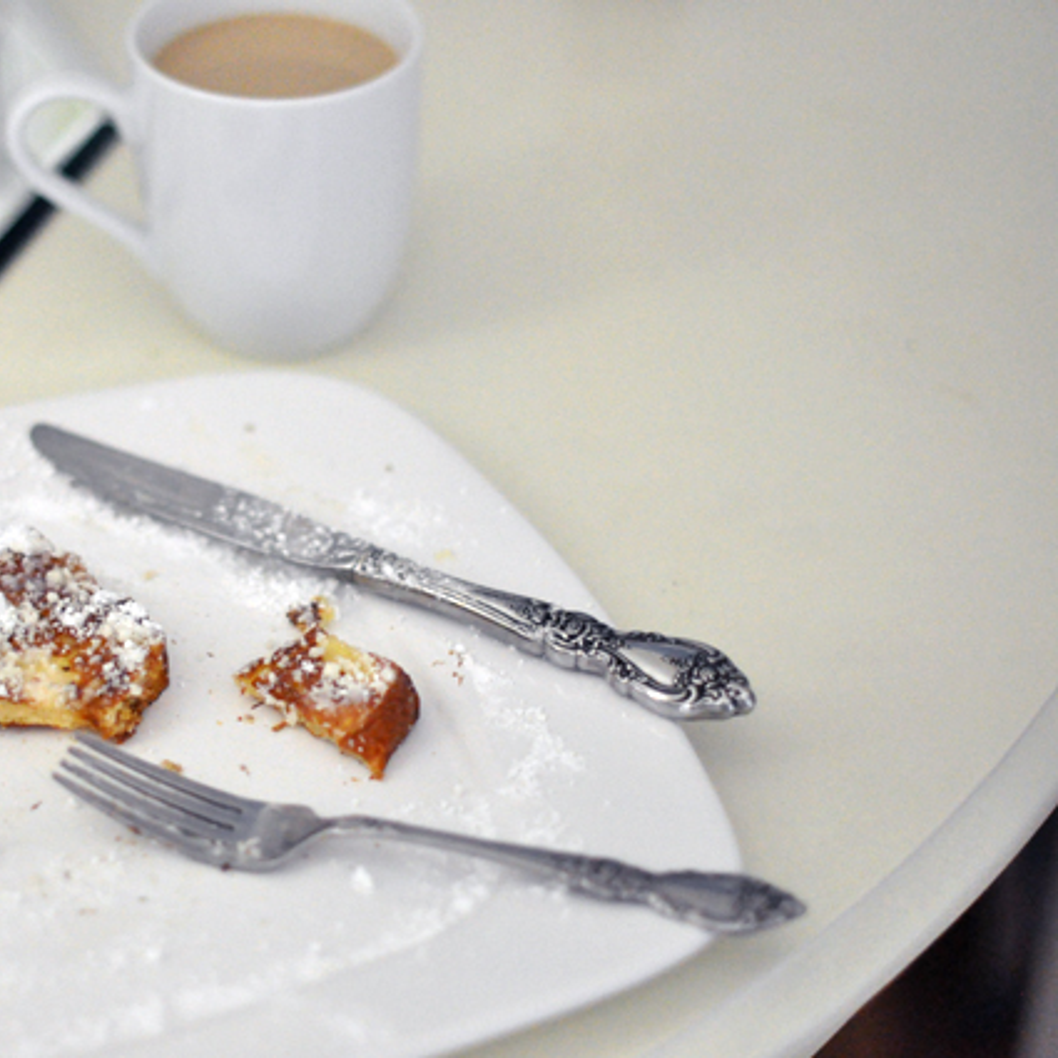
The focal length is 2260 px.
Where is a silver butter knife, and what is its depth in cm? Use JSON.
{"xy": [399, 578], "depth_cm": 61.2}
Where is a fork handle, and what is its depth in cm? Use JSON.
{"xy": [613, 877], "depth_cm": 52.4}
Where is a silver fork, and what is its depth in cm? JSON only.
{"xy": [302, 825], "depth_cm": 54.2}
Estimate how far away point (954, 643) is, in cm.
62.4
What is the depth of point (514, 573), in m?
0.621
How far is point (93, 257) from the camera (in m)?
0.780
